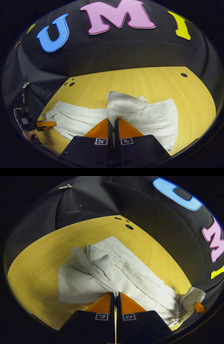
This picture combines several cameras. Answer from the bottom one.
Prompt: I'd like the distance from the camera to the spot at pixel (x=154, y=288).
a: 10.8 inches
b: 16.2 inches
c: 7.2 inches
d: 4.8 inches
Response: c: 7.2 inches

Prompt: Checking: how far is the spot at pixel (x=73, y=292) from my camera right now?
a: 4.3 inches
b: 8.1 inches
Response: a: 4.3 inches

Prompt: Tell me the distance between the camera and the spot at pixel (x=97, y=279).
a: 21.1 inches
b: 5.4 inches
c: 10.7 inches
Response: b: 5.4 inches

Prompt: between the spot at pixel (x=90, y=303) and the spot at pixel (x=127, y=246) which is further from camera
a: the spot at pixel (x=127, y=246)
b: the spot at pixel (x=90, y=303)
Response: a: the spot at pixel (x=127, y=246)

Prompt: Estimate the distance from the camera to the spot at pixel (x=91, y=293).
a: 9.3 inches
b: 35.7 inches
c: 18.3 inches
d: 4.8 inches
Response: d: 4.8 inches

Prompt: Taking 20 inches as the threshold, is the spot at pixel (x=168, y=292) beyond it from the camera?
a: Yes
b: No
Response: b: No

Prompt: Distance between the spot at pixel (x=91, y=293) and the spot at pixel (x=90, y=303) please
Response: 0.9 inches

